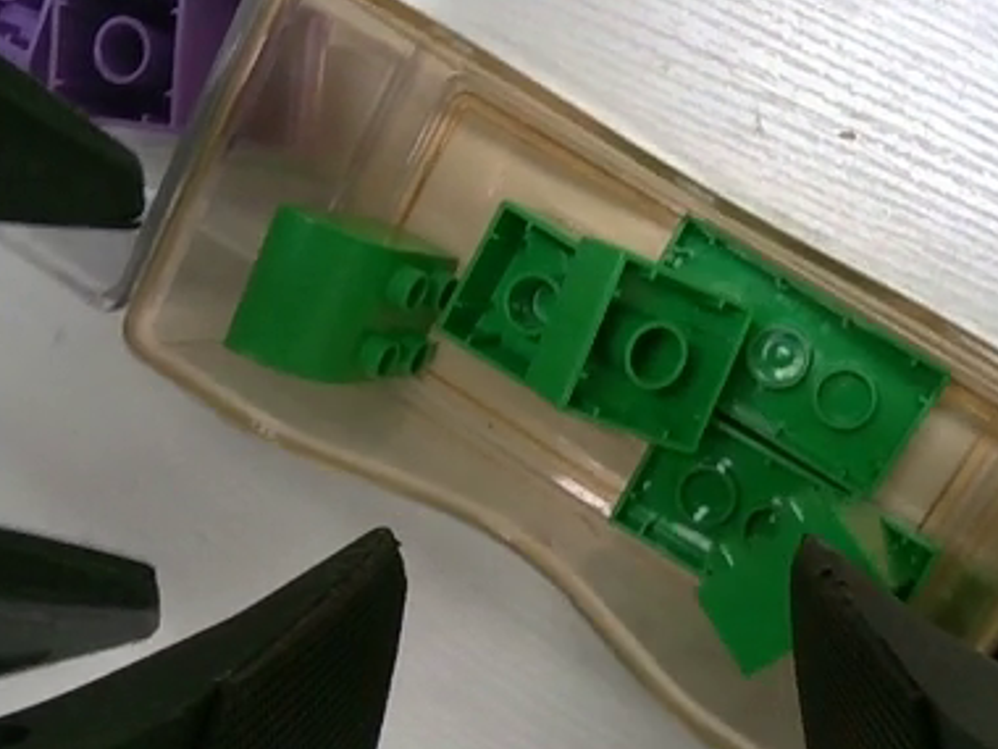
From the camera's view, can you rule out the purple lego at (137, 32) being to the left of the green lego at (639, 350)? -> no
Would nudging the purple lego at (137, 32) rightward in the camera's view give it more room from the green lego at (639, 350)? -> no
